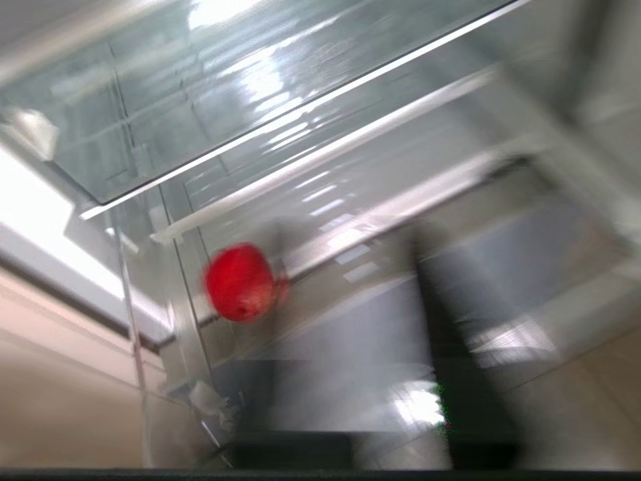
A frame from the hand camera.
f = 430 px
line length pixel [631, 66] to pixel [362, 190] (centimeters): 28.1
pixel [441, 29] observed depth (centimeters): 39.7
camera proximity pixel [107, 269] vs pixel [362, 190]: pixel [107, 269]
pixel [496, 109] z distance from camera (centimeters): 50.6
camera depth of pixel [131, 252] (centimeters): 44.4
